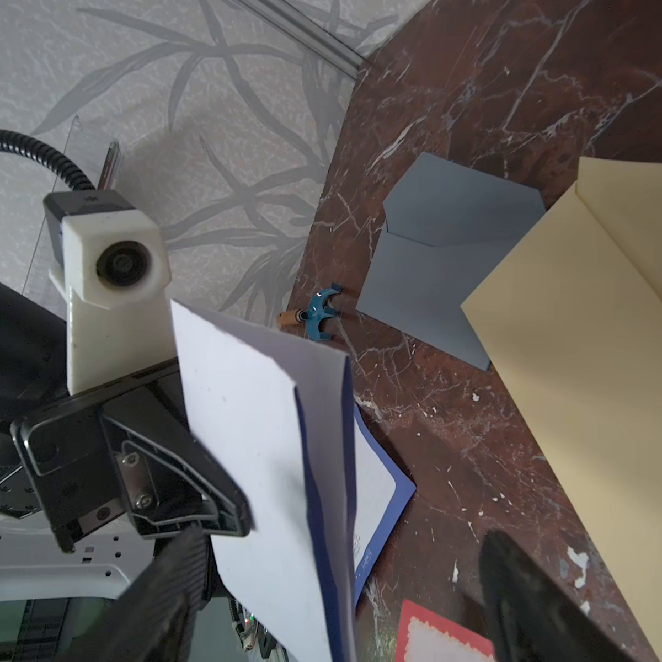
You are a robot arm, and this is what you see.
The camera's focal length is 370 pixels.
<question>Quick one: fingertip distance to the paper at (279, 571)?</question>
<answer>3.6 cm.</answer>
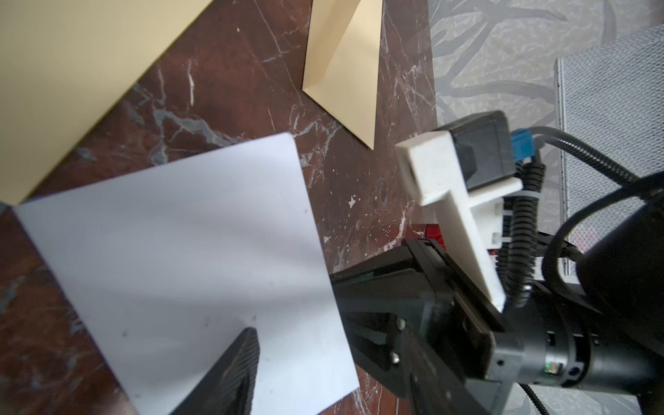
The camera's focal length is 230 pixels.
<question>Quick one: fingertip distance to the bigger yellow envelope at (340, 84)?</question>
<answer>19.2 cm.</answer>
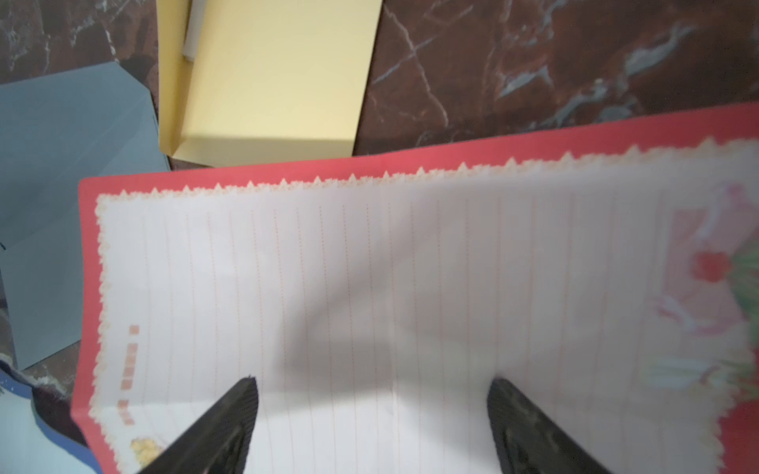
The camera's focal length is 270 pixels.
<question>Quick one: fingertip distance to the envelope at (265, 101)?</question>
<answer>12.8 cm.</answer>
